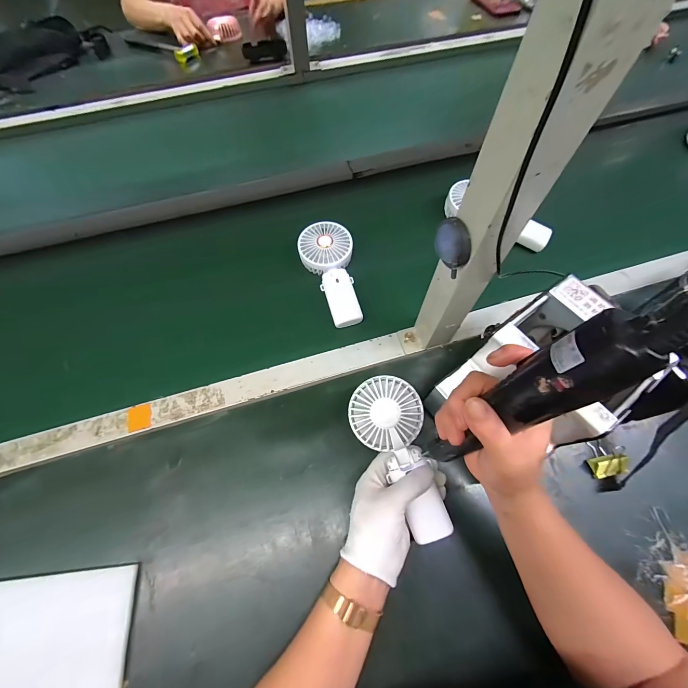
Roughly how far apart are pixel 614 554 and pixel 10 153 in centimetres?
128.9

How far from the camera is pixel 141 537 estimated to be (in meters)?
0.366

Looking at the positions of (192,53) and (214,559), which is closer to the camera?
(214,559)

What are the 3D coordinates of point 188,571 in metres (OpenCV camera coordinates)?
(-0.174, 0.255, 0.353)

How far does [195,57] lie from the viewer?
0.790 m

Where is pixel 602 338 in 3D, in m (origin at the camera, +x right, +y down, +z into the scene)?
(0.132, -0.003, 0.161)

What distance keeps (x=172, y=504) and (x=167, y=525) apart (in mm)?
22

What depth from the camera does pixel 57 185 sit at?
746 mm

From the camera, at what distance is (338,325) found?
478mm

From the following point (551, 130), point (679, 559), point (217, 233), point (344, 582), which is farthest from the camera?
point (217, 233)

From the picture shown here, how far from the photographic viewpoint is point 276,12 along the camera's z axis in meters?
0.787

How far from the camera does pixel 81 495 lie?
15.02 inches

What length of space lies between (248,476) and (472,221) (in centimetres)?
37.6

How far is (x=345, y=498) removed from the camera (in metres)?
0.388

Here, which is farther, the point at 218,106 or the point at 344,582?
the point at 218,106

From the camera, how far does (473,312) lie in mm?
525

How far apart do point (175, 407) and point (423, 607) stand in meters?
0.380

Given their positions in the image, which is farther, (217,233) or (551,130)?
(217,233)

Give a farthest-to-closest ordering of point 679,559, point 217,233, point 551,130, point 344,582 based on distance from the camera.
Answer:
1. point 217,233
2. point 679,559
3. point 344,582
4. point 551,130

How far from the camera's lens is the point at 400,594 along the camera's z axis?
340 millimetres

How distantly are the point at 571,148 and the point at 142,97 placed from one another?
93.3cm

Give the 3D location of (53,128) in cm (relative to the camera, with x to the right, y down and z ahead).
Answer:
(-65.4, -48.7, 71.0)

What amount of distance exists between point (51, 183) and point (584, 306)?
1.076 meters
